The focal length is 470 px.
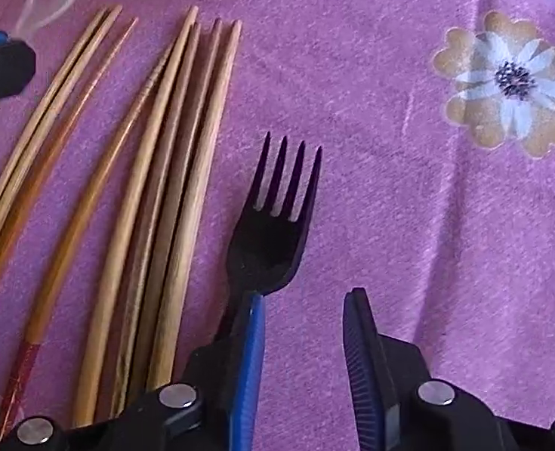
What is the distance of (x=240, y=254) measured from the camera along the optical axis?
6.37 inches

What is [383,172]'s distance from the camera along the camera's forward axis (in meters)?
0.161

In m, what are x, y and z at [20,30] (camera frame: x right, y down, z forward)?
(-0.151, -0.110, 0.222)

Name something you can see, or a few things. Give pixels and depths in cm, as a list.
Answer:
- chopsticks (164, 180): 17.4 cm
- black plastic fork (272, 219): 16.2 cm

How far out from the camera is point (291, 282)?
15.8cm

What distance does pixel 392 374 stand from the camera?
3.44 inches

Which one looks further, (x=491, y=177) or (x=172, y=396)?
(x=491, y=177)

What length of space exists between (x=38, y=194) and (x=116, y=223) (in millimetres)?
49

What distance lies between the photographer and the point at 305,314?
6.09 inches

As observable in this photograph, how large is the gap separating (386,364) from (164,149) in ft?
0.401

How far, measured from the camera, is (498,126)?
15.5cm

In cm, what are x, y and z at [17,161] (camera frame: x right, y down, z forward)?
(-12.3, -2.8, 19.4)

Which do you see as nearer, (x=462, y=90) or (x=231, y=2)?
(x=462, y=90)

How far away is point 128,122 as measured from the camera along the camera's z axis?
185 millimetres

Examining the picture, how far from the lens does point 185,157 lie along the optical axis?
17.3 cm

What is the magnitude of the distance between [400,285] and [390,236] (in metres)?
0.017

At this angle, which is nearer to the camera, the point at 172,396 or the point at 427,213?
the point at 172,396

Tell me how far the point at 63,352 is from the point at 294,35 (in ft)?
0.527
